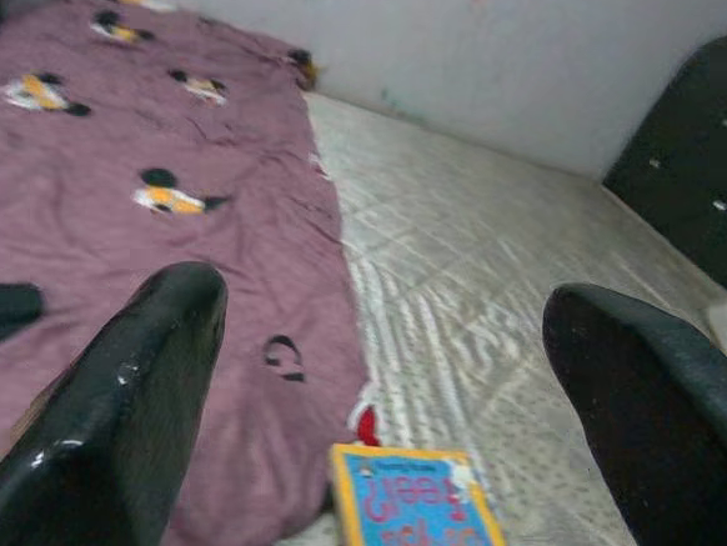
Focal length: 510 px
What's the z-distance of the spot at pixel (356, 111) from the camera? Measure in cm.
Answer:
140.6
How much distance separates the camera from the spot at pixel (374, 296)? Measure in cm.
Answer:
72.2
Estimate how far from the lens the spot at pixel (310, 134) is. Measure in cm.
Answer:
109.5
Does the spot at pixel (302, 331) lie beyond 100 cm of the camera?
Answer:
nope
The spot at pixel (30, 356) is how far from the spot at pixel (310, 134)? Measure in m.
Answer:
0.789
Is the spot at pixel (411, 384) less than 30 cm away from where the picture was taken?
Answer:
nope
